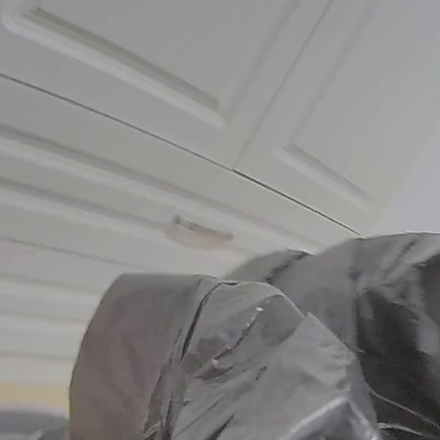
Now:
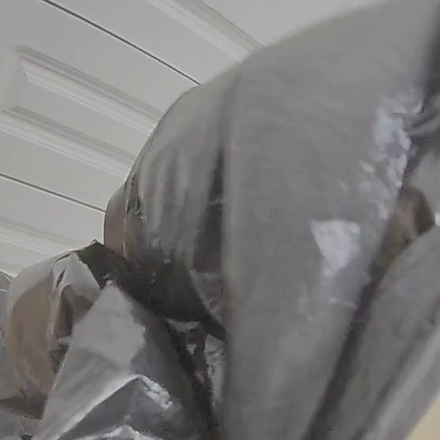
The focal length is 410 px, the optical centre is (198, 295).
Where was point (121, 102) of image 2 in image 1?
[69, 155]
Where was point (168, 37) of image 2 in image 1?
[107, 92]
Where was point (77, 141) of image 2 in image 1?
[33, 194]
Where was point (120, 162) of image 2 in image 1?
[75, 207]
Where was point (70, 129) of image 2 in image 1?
[26, 184]
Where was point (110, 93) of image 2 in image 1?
[59, 149]
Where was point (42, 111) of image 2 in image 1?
out of view
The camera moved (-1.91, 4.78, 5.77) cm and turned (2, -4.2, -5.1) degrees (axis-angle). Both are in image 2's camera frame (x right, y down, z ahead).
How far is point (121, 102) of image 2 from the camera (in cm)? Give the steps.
Same point in image 1: (69, 155)
Lens distortion: too large to triangulate
Estimated depth ~ 41.1 cm
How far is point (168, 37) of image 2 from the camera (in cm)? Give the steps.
Same point in image 1: (107, 92)
Lens distortion: too large to triangulate
Estimated depth ~ 38.3 cm
